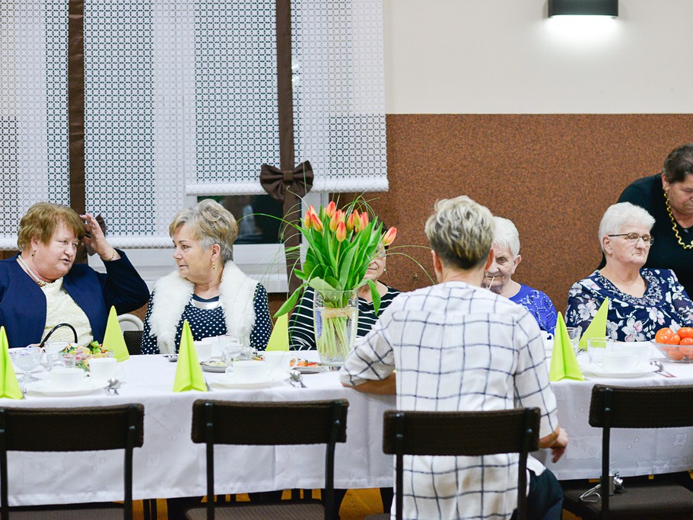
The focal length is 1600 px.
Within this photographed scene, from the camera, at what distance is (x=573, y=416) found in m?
4.54

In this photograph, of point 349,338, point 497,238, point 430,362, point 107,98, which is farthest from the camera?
point 107,98

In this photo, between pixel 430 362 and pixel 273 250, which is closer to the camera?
pixel 430 362

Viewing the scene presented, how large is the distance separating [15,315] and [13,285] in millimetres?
142

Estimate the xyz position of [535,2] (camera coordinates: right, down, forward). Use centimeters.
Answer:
(99, -135, 841)

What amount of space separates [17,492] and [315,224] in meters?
1.25

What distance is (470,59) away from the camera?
8.36m

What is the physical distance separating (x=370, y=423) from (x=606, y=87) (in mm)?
4577

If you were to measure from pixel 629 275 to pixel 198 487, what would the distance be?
2.68 meters

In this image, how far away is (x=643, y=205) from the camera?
736 centimetres

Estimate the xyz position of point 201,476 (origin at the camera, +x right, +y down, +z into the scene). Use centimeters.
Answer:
(-39, 58, 431)

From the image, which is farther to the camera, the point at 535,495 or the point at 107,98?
the point at 107,98

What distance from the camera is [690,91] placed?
8.70m

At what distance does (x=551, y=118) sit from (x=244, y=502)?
15.1ft

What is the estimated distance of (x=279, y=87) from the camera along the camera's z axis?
8.03 meters

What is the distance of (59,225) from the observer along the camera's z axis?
6301 mm

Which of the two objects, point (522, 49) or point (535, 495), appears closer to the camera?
point (535, 495)

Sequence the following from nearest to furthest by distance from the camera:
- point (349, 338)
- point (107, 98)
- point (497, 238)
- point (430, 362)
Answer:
point (430, 362) → point (349, 338) → point (497, 238) → point (107, 98)

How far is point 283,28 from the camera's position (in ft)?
26.3

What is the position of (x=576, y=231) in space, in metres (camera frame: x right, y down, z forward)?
(1.23, -0.15, 8.58)

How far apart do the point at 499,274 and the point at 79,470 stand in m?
2.45

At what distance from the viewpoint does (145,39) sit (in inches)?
314

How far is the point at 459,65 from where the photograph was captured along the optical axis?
8.35 meters
